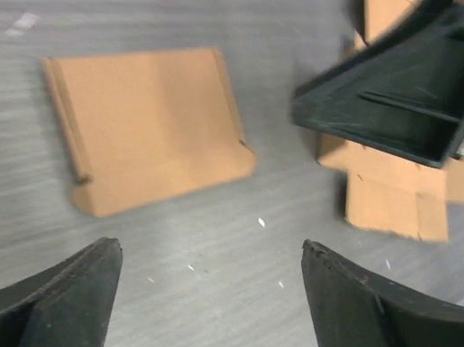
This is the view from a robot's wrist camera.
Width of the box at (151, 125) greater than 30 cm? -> No
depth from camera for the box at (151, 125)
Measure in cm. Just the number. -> 24.8
